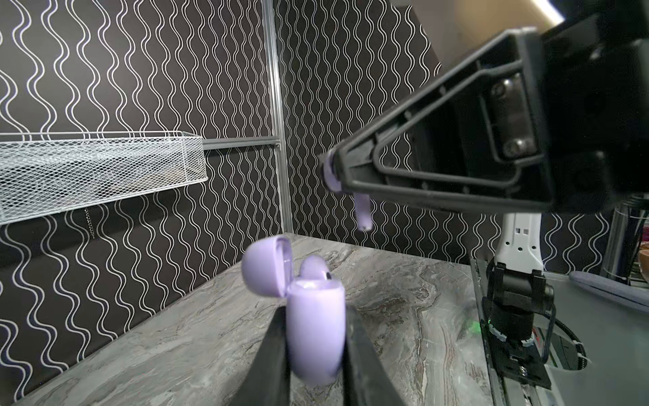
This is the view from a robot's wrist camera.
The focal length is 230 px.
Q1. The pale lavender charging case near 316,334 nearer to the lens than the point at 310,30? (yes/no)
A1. Yes

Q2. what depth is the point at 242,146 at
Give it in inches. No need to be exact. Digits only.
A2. 34

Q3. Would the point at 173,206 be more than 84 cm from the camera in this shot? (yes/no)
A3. No

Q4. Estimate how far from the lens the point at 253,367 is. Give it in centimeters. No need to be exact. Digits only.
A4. 7

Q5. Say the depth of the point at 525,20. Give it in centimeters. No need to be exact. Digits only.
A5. 10

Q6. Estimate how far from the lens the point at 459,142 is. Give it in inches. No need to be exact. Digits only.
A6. 4

